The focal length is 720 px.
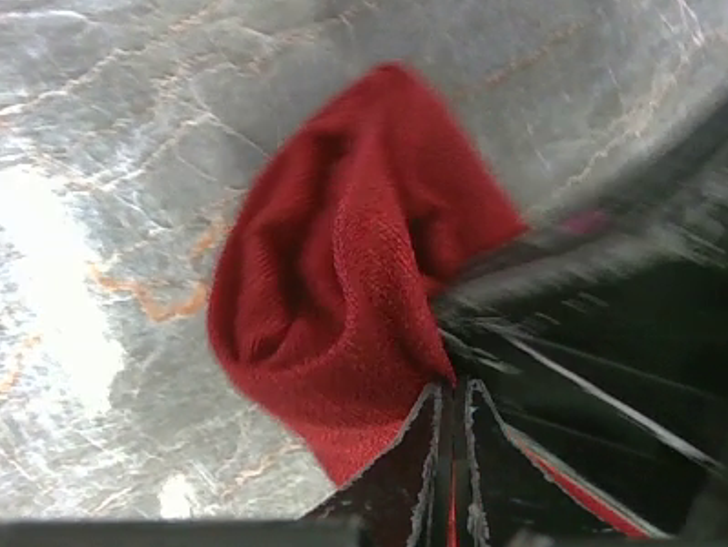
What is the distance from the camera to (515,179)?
0.193 metres

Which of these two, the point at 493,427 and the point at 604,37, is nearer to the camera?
the point at 493,427

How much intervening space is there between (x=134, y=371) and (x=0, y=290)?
34mm

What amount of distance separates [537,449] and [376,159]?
69 mm

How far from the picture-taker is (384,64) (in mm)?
178

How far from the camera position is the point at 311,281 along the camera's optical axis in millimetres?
155

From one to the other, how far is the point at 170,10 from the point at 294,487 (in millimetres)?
126

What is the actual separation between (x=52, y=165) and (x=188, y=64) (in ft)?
0.124

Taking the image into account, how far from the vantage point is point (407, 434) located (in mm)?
113

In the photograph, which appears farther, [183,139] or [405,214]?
[183,139]

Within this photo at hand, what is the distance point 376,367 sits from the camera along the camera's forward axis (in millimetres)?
144

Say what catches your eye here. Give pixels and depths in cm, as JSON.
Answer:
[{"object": "cloth", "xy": [347, 261], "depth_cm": 14.1}]

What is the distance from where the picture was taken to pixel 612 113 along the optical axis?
0.635ft

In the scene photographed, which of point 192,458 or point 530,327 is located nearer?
point 530,327

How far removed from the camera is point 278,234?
0.156 m

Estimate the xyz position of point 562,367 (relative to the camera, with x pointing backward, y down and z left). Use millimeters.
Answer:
(-132, 18, -38)

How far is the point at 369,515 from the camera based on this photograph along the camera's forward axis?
0.082 m

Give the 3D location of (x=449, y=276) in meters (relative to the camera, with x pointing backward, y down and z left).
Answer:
(-0.152, 0.001, -0.019)
